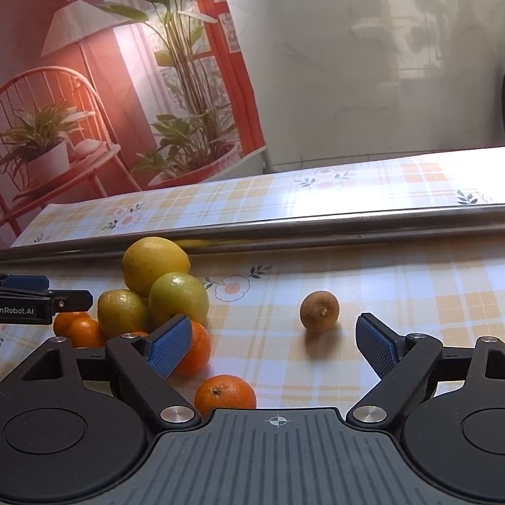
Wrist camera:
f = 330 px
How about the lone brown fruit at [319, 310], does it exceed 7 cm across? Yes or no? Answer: no
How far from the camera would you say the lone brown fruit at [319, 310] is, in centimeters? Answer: 21.2
